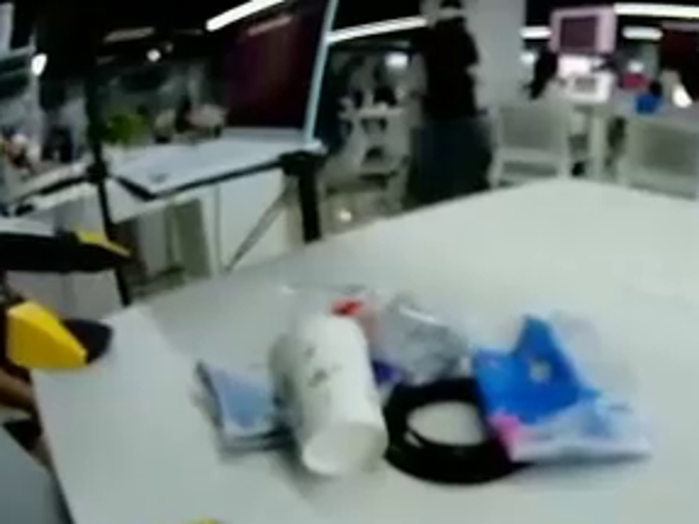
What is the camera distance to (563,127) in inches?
107.79

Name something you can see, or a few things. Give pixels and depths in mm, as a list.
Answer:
- paper cup [327,391]: 299 mm
- blue packet [554,391]: 312 mm

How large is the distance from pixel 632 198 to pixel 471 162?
2362 mm

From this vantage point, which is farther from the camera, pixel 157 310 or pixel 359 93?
pixel 359 93

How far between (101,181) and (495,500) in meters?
1.58

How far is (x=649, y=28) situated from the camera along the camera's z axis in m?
4.51

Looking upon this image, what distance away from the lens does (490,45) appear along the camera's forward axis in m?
5.11

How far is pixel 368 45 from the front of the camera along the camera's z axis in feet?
16.67

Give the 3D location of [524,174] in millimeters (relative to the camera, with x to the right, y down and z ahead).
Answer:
(1037, -545, 2968)

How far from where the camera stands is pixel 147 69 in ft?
16.16

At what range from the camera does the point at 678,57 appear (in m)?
2.73

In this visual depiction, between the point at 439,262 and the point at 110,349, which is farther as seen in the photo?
the point at 439,262

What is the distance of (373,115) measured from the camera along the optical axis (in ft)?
14.09

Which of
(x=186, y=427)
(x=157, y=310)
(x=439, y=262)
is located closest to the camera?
(x=186, y=427)

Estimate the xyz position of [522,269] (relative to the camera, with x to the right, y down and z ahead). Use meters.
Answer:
(0.213, 0.008, 0.613)

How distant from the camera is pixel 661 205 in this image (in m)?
0.89

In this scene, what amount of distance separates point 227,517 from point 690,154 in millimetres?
2637

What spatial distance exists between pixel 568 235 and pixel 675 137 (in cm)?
199.9
